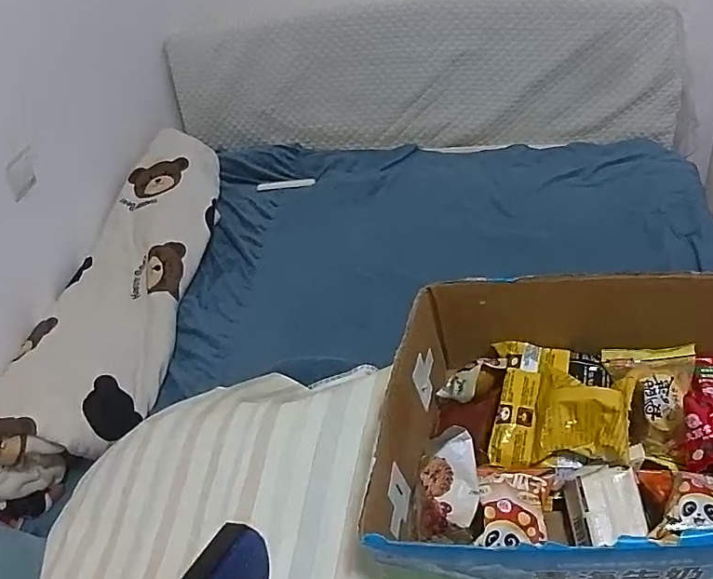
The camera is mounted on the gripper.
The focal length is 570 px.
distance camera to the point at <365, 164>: 1577 mm
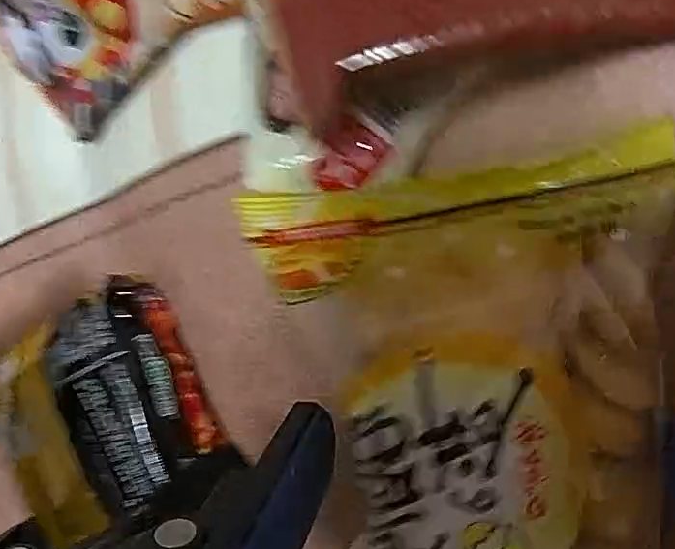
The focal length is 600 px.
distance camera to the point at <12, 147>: 204 mm
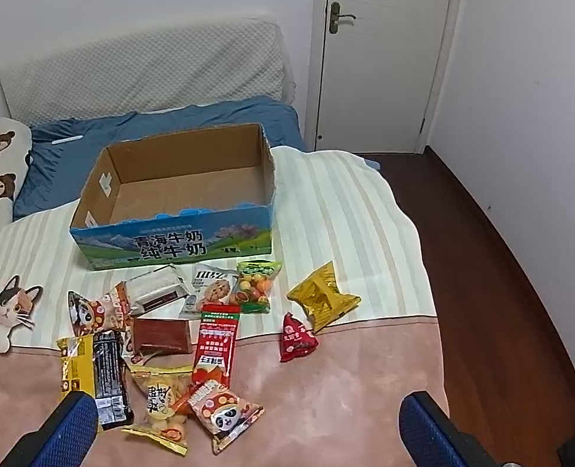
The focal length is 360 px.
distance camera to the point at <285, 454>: 402 mm
